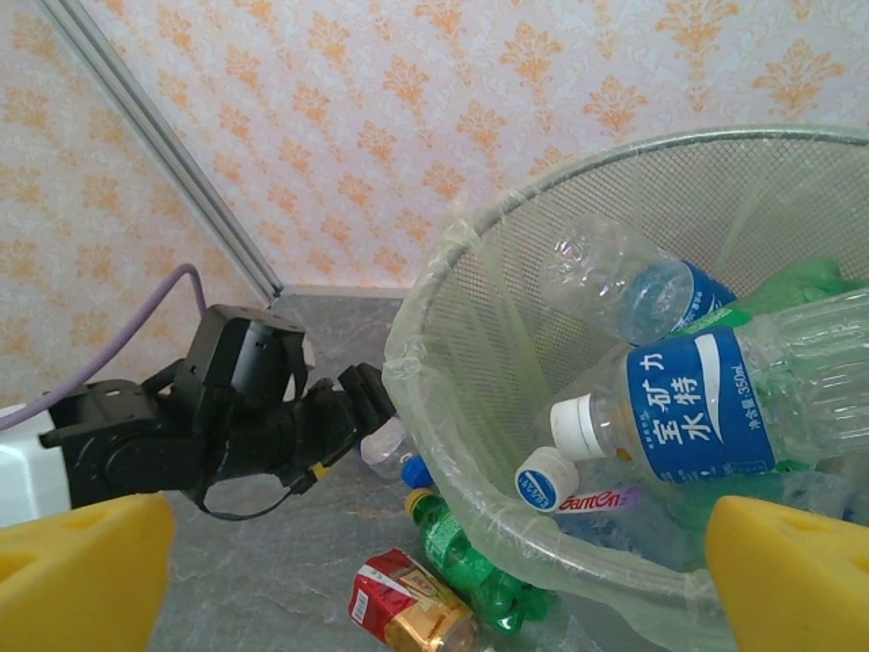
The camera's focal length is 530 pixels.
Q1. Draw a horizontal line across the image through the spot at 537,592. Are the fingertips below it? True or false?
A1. false

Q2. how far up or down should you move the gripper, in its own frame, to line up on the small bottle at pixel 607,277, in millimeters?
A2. 41 mm down

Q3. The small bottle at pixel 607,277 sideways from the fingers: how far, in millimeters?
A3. 99 mm to the right

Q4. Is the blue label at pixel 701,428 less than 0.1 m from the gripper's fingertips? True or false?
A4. false

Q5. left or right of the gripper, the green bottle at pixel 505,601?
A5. right

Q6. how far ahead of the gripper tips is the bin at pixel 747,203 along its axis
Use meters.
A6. ~0.243 m

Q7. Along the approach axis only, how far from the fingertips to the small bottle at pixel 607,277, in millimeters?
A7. ~224 mm

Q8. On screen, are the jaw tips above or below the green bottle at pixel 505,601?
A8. above

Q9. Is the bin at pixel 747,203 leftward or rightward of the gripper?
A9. right

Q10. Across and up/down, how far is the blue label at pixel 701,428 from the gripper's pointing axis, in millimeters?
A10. 104 mm to the right, then 58 mm down

